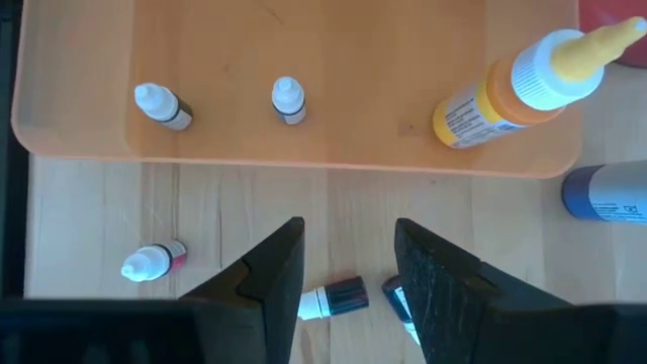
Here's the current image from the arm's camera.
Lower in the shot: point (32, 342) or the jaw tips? In the shot, point (32, 342) appears lower than the jaw tips.
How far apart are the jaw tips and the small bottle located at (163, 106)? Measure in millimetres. approx 125 millimetres
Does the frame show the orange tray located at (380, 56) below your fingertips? No.
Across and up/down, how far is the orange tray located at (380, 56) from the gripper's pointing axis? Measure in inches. The gripper should go 1.0 inches right and 2.3 inches up.
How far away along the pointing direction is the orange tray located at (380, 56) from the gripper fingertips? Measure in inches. I'd say 5.3 inches.
